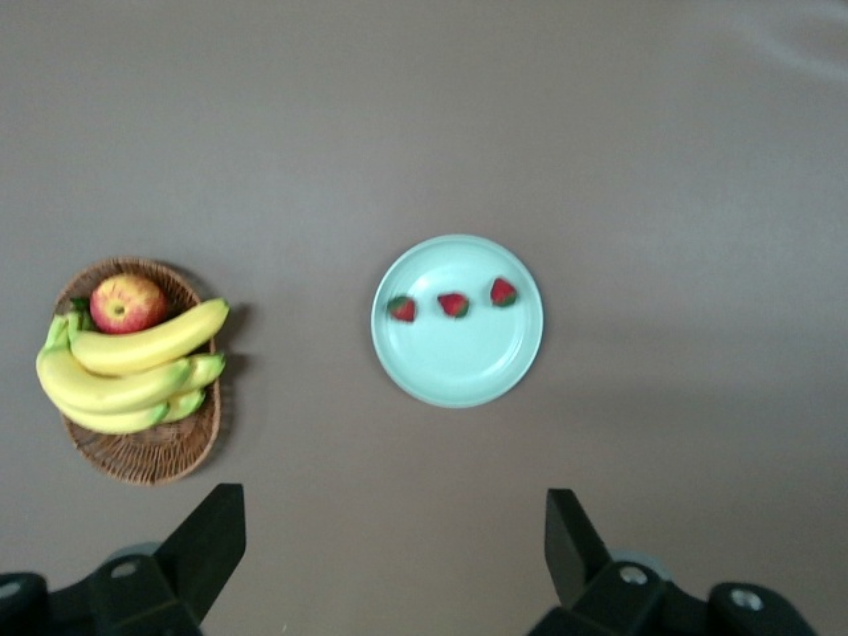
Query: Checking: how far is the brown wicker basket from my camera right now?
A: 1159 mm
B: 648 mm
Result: B
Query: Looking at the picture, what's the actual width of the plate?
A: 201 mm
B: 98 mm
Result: A
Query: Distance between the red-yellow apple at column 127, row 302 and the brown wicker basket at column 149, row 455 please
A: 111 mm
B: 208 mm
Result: B
